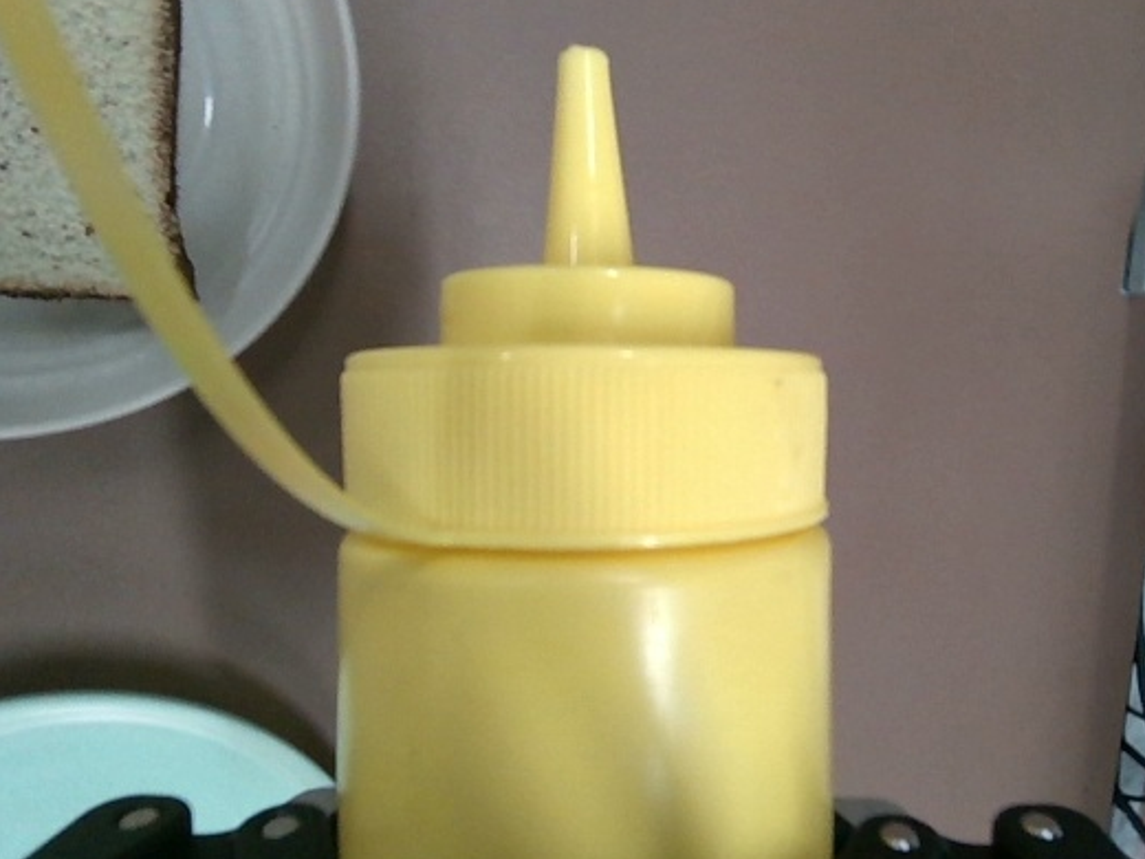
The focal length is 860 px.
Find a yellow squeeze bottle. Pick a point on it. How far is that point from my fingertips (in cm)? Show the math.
Where the fingertips would meet: pixel (614, 743), depth ≈ 16.4 cm
Yellow squeeze bottle: pixel (584, 727), depth ≈ 8.0 cm
Ahead = object depth − fingertip depth = 8.0 − 16.4 = -8.4 cm
Right of the fingertips ≈ 0.3 cm
Down from the fingertips ≈ -3.2 cm
Straight-line distance = √(ahead² + right² + down²) = √((-8.4)² + 0.3² + (-3.2)²) = 9.0 cm
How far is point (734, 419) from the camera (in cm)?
8.5
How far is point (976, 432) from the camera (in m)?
0.399
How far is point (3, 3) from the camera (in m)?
0.139
